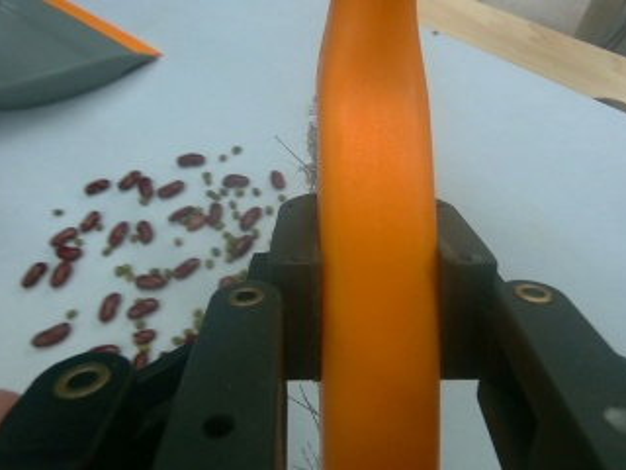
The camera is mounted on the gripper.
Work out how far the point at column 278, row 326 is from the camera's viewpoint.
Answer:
approx. 2.6 inches
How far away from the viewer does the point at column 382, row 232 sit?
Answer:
approx. 2.8 inches
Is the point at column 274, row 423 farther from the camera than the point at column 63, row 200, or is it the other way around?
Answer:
the point at column 63, row 200
